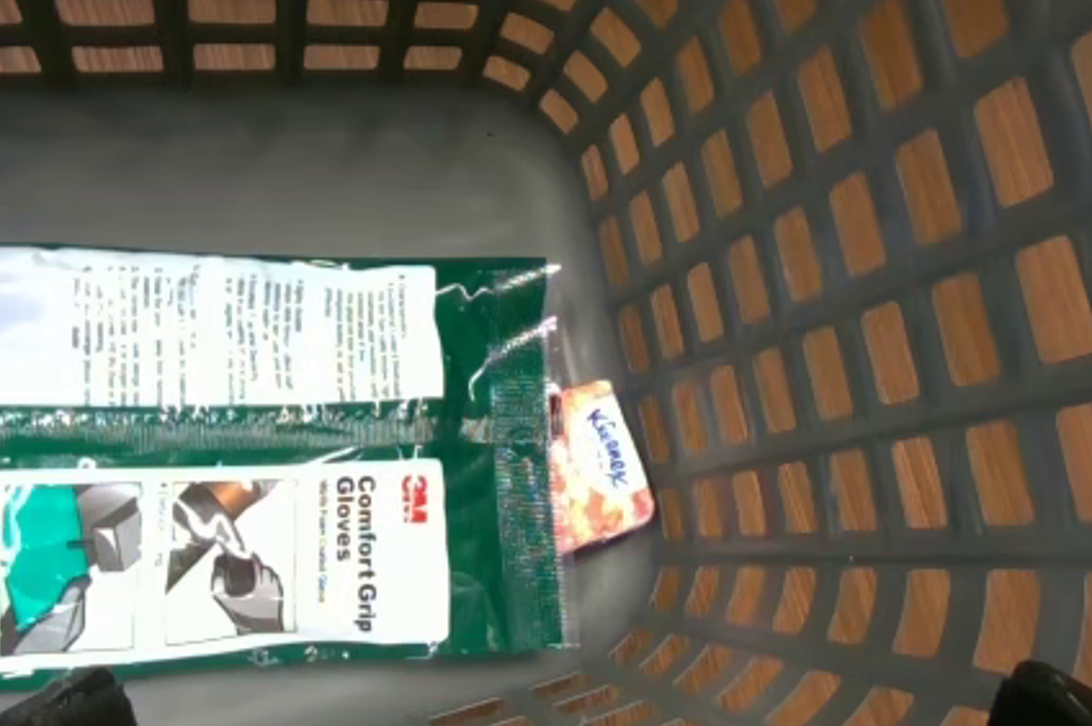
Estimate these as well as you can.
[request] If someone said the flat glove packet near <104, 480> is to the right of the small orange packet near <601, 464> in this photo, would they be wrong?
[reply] yes
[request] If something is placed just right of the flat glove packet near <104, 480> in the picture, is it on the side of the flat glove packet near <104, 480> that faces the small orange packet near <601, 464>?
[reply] yes
